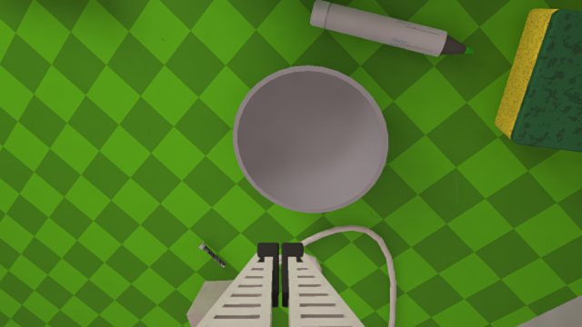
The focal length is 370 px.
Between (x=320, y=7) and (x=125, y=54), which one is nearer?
(x=320, y=7)

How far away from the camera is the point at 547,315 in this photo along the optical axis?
0.587 meters

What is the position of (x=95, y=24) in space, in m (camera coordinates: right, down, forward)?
(-0.134, -0.096, 0.256)

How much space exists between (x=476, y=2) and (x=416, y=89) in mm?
57

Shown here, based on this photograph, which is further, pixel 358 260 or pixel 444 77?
pixel 358 260

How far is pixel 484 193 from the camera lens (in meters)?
0.256

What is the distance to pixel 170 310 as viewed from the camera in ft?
1.161

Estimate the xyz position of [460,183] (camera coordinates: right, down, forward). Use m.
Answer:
(0.117, 0.014, 0.256)

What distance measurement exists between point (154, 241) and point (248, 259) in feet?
0.279

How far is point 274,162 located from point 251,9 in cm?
10.1

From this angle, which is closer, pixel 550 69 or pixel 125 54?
pixel 550 69

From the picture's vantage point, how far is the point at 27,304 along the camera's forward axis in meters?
0.387

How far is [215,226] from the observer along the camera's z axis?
30.6 cm

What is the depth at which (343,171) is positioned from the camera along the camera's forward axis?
0.841 feet

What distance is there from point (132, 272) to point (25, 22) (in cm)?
22.0

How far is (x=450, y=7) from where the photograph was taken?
0.215 metres

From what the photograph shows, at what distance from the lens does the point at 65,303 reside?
0.377 metres
